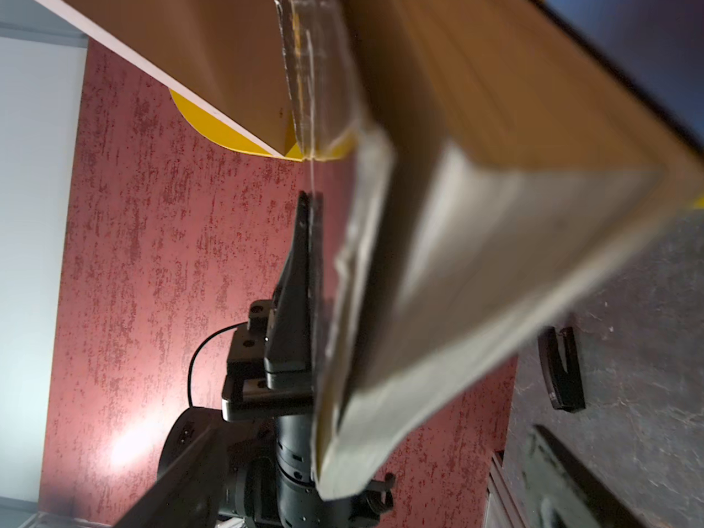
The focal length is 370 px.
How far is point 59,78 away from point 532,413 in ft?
3.576

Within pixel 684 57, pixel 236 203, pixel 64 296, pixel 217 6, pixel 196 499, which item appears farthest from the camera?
pixel 64 296

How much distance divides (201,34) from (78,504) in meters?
1.005

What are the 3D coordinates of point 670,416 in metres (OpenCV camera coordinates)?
(0.287, 0.128, 0.330)

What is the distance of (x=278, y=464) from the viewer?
237 millimetres

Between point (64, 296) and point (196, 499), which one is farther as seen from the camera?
point (64, 296)

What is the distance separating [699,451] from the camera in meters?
0.297

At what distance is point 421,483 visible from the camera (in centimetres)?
78.3

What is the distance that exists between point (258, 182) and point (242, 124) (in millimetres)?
491

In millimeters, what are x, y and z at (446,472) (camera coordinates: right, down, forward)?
(194, 392, 775)

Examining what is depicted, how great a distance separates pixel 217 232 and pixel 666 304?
2.374 feet

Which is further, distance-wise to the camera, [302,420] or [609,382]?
[609,382]

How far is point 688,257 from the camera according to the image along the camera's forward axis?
323mm

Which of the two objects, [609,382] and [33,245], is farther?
[33,245]

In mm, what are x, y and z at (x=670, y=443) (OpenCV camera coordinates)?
(283, 148, 326)

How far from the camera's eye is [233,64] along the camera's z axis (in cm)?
25.2

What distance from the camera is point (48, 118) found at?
0.789 m

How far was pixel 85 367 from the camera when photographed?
0.822 m

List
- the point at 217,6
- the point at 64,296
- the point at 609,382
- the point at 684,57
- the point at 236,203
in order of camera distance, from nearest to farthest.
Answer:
the point at 684,57, the point at 217,6, the point at 609,382, the point at 236,203, the point at 64,296

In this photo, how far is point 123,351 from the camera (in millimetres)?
811

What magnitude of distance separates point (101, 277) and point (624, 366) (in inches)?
35.92

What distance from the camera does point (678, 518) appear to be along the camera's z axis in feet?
1.023

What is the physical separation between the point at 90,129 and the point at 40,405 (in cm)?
56.1
